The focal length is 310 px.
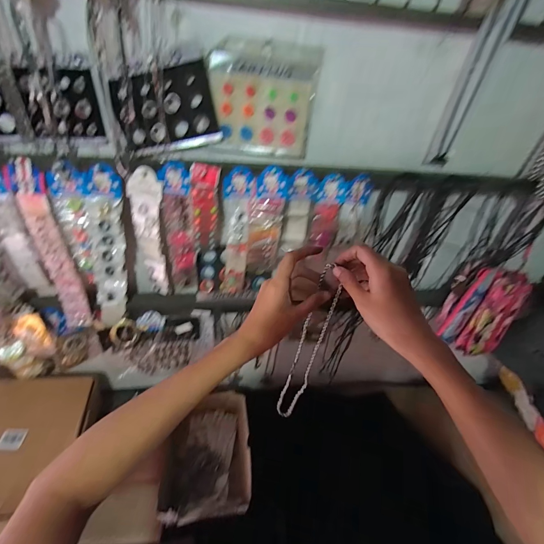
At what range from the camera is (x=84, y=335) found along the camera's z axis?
1.922 ft

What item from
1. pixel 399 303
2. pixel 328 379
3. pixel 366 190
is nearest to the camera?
pixel 399 303

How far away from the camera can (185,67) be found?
1.309 feet

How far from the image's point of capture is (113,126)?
16.84 inches

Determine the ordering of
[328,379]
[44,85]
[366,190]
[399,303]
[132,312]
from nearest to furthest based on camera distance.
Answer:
[399,303]
[44,85]
[366,190]
[132,312]
[328,379]

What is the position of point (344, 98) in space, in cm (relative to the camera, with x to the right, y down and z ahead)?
(10.6, -25.7, 47.2)

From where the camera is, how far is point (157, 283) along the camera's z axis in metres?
0.57

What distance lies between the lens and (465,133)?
1.632 feet

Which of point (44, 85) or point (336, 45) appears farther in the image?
point (336, 45)

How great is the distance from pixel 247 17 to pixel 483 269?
573mm

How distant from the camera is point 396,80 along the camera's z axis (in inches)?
18.46

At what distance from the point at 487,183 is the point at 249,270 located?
0.41 metres

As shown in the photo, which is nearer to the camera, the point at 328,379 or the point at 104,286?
the point at 104,286

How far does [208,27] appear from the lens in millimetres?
384

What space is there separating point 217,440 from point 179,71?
0.74 metres

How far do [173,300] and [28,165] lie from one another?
304 millimetres

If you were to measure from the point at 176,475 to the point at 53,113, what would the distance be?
0.69 metres

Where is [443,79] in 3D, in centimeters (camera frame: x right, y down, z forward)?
(24.8, -28.0, 47.0)

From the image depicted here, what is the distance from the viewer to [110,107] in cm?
41.2

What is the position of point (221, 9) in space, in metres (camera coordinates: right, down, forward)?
(-0.062, -0.318, 0.378)

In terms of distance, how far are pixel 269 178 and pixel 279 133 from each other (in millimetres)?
71

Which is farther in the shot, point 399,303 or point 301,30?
point 301,30

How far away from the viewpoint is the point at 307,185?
47.8cm
